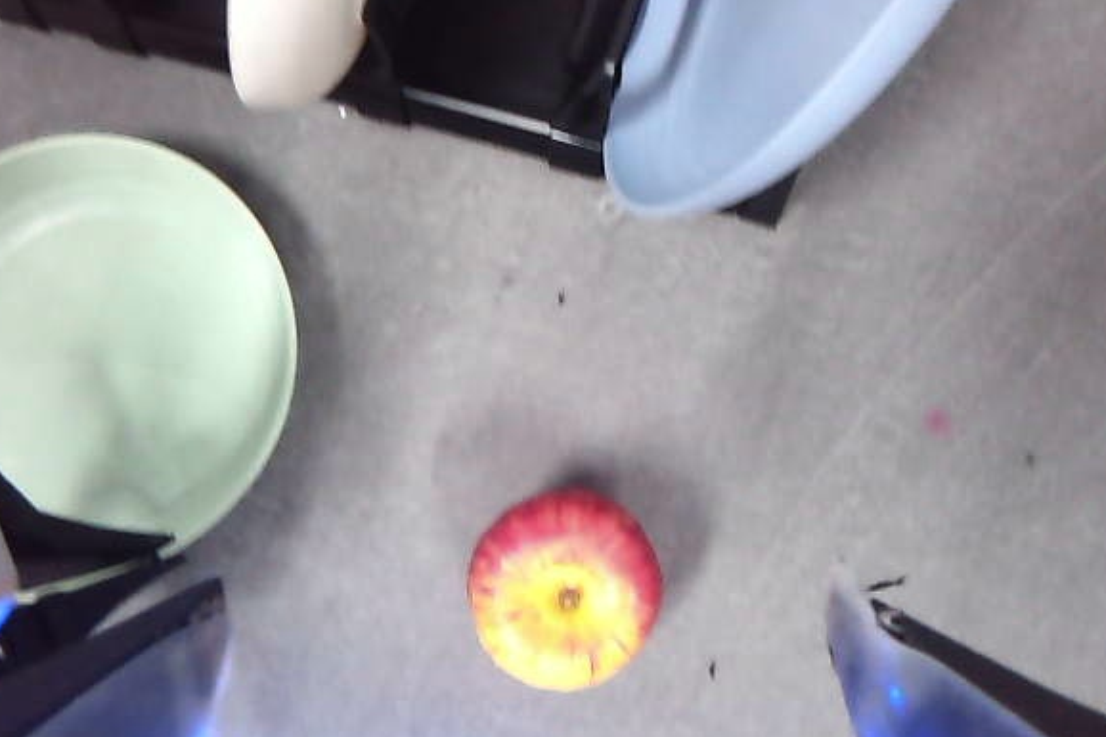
Need depth of the apple near (x=567, y=575) from the camera.
Answer: Its depth is about 296 mm.
With the gripper opened to 100 mm, will the apple near (x=567, y=575) fit between the fingers? Answer yes or no.
Answer: yes
need distance the apple near (x=567, y=575) to the green plate near (x=108, y=330)
Answer: It comes to 241 mm.
Range to the green plate near (x=108, y=330)?
Answer: Roughly 386 mm from the viewpoint.
